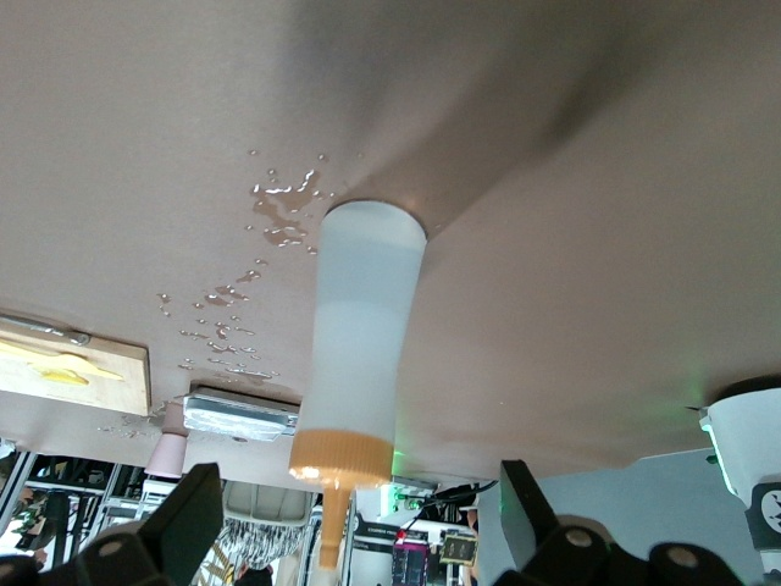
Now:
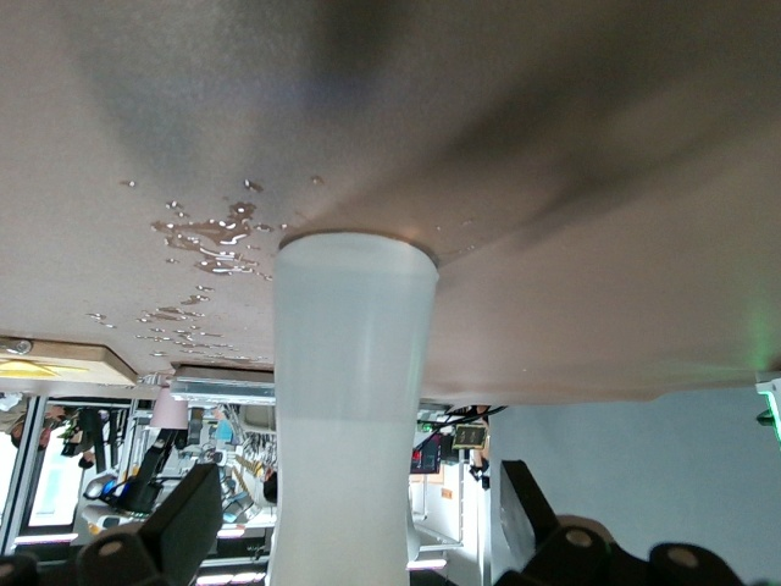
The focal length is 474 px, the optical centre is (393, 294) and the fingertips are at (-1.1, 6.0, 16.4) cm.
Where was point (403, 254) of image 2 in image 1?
[404, 221]
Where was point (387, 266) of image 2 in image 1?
[392, 230]
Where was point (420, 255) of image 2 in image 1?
[415, 223]
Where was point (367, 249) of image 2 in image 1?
[382, 215]
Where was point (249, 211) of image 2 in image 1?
[315, 180]
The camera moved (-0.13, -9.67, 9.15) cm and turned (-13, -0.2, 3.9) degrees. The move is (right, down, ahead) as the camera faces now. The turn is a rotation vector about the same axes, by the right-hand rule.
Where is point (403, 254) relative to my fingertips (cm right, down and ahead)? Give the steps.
Match in image 1: (404, 221)
Lens distortion: small
Without the rotation = (404, 221) rotated by (13, 0.2, -3.9) degrees = (397, 104)
Parallax in y = 104 − 254 = -150 px
Pixels from centre = 104 − 294 = -190 px
Depth = (focal length × move down − pixels from centre × move ahead) ÷ parallax = (474 × (-9.67) − (-190) × 9.15) ÷ (-150) = (-4583.58 − (-1738.5)) ÷ (-150) = -2845.08 ÷ (-150) = 19.0 cm
Right of the camera = (x − centre x) × depth ÷ focal length = (403 − 393) × 19.0 ÷ 474 = 0.4 cm
Down from the camera = (y − centre y) × depth ÷ focal length = (254 − 294) × 19.0 ÷ 474 = -1.6 cm
From the fingertips = (right, down, depth) − fingertips = (0.4, -1.6, 19.0) − (-1.1, 6.0, 16.4) = (1.5, -7.6, 2.6) cm
If I closed now, would that point be between the fingertips? no
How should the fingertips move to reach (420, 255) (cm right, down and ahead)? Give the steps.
Match in image 1: (415, 223)
Lens distortion: small
Without the rotation = (415, 223) rotated by (13, 0.2, -3.9) degrees = (409, 106)
Parallax in y = 106 − 255 = -149 px
Pixels from centre = 106 − 294 = -188 px
Depth = (focal length × move down − pixels from centre × move ahead) ÷ parallax = (474 × (-9.67) − (-188) × 9.15) ÷ (-149) = (-4583.58 − (-1720.2)) ÷ (-149) = -2863.38 ÷ (-149) = 19.2 cm
Right of the camera = (x − centre x) × depth ÷ focal length = (420 − 393) × 19.2 ÷ 474 = 1.1 cm
Down from the camera = (y − centre y) × depth ÷ focal length = (255 − 294) × 19.2 ÷ 474 = -1.6 cm
From the fingertips = (right, down, depth) − fingertips = (1.1, -1.6, 19.2) − (-1.1, 6.0, 16.4) = (2.2, -7.6, 2.8) cm
If I closed now, would that point be between the fingertips? no
